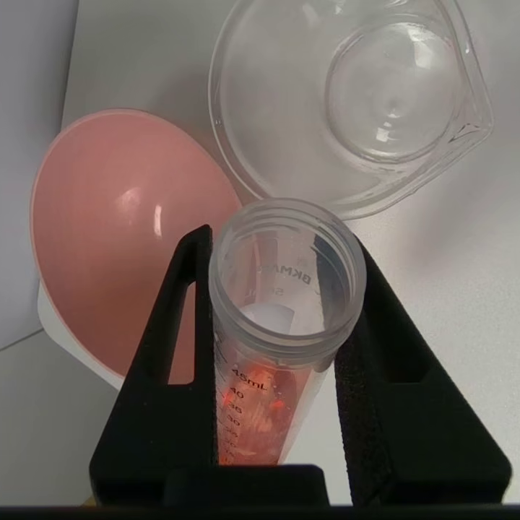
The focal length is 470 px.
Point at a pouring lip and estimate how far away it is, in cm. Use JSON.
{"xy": [349, 108], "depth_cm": 23.8}
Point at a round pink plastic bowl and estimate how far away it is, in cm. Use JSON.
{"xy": [111, 237], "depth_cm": 30.2}
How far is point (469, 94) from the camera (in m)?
0.212
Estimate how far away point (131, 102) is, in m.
0.303
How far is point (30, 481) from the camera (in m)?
0.562
